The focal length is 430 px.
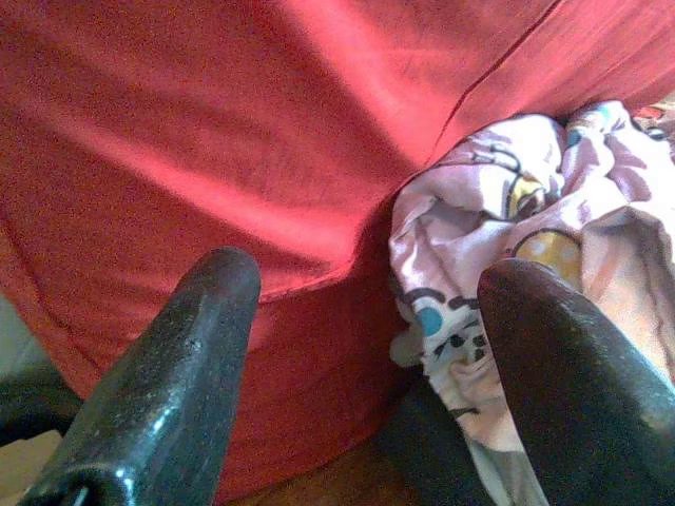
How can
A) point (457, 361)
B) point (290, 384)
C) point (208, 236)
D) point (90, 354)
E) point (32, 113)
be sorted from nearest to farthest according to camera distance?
point (32, 113)
point (208, 236)
point (90, 354)
point (457, 361)
point (290, 384)

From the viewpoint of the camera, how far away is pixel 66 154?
0.508 feet

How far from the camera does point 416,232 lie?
0.397 metres

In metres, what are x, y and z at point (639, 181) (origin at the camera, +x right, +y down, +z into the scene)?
(0.287, -0.066, 0.396)

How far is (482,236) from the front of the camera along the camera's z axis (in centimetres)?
37.3

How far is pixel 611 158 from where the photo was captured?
16.80 inches

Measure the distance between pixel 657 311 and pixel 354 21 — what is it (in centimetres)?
29.1

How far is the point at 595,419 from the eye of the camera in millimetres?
61

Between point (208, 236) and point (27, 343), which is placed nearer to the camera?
point (208, 236)

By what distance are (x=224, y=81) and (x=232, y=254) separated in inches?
3.31

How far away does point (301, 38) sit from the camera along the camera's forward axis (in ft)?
0.478

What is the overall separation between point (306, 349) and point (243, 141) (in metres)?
0.348

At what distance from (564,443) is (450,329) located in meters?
0.310

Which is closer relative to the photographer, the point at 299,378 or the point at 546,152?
the point at 546,152

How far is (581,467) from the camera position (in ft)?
0.212

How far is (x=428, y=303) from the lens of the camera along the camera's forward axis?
36.4 centimetres

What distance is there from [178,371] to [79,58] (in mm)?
115

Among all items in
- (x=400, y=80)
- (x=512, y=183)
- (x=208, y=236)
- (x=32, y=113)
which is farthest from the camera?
(x=512, y=183)

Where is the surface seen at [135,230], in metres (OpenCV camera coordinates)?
(-0.097, -0.010, 0.204)

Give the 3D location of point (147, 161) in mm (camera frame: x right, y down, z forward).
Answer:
(-75, -36, 167)

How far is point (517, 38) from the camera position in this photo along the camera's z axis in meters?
0.229

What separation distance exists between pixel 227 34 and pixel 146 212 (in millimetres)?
93

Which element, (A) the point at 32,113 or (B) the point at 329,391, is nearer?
(A) the point at 32,113
